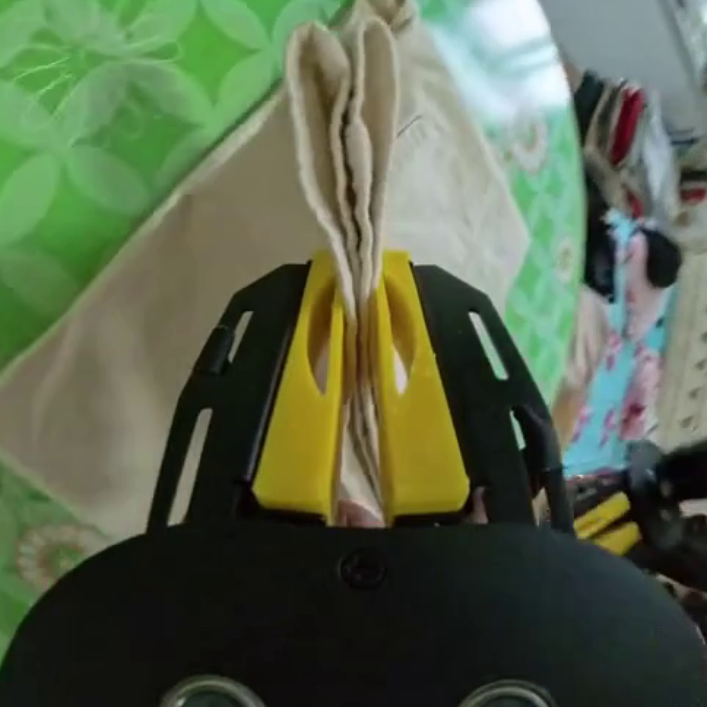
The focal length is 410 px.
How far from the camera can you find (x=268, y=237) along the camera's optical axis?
284mm

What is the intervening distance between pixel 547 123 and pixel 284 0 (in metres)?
0.465

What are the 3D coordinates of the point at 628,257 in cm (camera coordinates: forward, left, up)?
(170.2, -134.3, 39.6)

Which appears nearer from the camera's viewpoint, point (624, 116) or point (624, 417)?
point (624, 116)

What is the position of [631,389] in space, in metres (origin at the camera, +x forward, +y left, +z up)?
(2.172, -1.654, -0.293)

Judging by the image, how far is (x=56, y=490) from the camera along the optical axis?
23.3 centimetres

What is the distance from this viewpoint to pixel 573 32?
5.902ft

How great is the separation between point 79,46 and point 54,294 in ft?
0.541

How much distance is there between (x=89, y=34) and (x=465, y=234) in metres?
0.378

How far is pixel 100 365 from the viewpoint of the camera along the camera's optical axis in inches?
9.29

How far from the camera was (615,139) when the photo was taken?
103.5 centimetres

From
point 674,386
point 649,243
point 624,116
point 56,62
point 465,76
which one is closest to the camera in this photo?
point 56,62

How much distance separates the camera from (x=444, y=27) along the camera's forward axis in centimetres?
36.2

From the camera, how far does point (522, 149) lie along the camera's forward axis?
48.8cm

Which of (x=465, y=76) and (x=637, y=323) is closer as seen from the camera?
(x=465, y=76)

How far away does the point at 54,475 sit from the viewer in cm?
23.0

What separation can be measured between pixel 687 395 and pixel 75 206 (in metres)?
3.394

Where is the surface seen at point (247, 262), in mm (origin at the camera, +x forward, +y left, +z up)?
(281, 76, 63)

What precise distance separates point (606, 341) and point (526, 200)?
1.292 meters

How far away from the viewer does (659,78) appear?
6.185 feet

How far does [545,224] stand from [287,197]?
43.6cm

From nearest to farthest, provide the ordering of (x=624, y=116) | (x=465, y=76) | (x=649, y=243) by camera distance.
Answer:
(x=465, y=76)
(x=624, y=116)
(x=649, y=243)

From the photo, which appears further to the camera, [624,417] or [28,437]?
[624,417]
